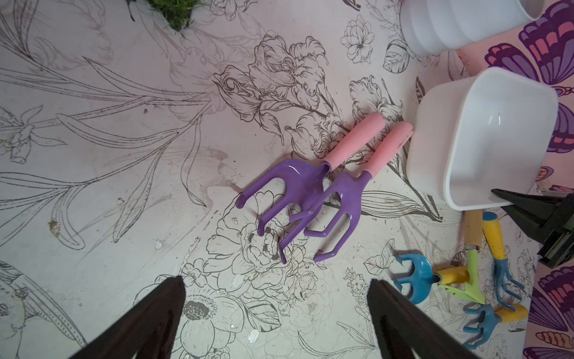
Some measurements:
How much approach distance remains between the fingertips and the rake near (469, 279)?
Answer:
About 15.5 centimeters along the axis.
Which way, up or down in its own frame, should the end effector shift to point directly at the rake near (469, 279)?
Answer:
You'd move down.
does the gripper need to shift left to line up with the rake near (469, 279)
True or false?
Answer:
False.
